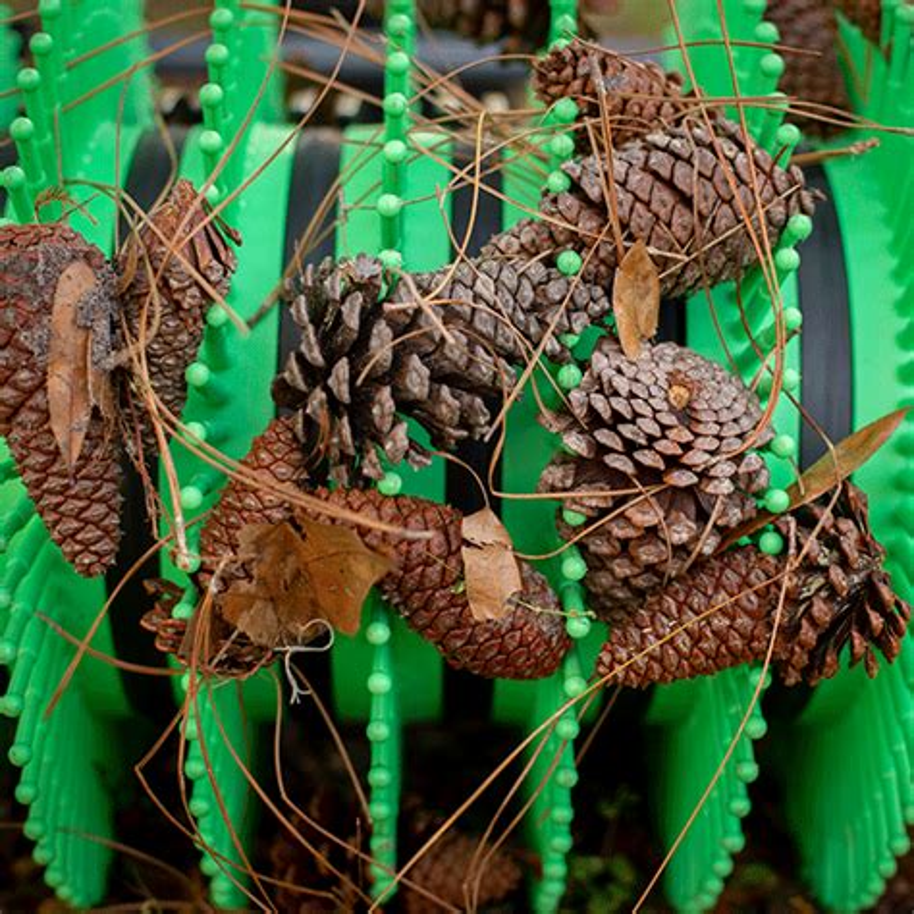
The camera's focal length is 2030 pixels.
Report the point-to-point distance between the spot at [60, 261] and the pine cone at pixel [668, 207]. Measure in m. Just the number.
0.182
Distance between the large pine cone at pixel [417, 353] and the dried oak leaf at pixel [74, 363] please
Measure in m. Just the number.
0.099
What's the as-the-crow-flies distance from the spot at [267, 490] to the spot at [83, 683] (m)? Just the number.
0.141
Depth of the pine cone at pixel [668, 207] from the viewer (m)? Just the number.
0.617
